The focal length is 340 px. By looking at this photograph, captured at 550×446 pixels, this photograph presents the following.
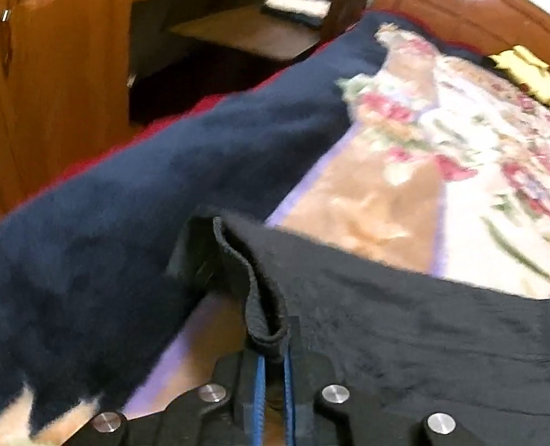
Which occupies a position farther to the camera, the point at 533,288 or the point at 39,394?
the point at 533,288

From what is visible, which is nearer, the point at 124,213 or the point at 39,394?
the point at 39,394

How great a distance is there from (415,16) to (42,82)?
156.9 cm

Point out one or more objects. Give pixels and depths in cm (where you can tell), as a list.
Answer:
- sleeve cuff [254, 283]
- dark blue blanket [63, 272]: 17.2 cm

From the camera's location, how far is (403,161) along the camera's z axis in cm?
40.1

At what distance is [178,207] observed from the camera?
240 millimetres

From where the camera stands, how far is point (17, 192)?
0.62 m

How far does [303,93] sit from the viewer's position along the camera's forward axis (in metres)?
0.48

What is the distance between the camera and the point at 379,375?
0.18 metres

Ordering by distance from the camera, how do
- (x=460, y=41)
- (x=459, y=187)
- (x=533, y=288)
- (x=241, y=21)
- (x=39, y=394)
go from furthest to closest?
(x=460, y=41) > (x=241, y=21) > (x=459, y=187) > (x=533, y=288) > (x=39, y=394)

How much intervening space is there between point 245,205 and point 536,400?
0.28m

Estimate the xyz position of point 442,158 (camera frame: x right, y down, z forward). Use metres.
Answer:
(0.240, -0.096, 0.445)

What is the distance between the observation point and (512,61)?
1.12 metres

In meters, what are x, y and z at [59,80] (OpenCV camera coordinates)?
(-0.472, -0.324, 0.594)

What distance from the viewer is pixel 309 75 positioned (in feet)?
1.83

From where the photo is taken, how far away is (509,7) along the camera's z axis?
111.6 cm

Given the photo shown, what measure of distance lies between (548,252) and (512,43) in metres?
1.47

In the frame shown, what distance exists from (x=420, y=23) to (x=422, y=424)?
1651 millimetres
